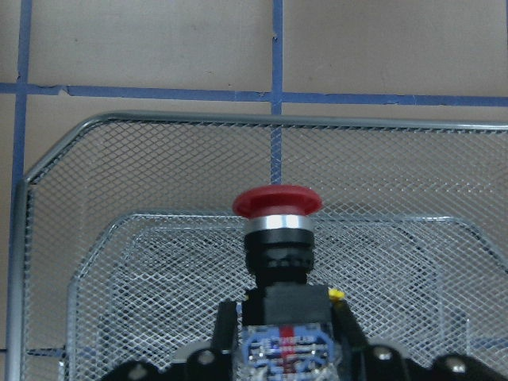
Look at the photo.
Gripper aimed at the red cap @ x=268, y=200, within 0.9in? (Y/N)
N.
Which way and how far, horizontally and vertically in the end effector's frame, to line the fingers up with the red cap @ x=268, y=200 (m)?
Left by 0.006m and up by 0.054m.
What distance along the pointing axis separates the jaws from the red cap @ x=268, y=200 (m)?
0.011m.
